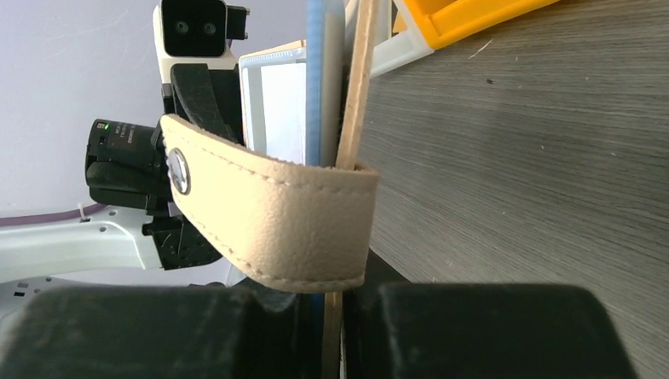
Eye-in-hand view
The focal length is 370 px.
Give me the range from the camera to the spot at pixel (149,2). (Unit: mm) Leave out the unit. 614
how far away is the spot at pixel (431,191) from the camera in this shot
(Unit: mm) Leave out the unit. 336
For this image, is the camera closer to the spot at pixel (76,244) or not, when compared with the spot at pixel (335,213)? nope
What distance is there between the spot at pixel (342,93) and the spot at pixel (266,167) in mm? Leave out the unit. 24
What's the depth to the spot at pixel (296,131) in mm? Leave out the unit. 149
